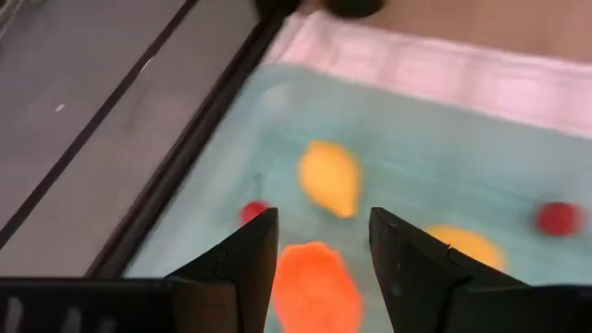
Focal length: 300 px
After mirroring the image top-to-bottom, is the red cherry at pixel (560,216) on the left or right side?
right
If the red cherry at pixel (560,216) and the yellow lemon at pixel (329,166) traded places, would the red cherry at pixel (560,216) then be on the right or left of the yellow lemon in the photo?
left
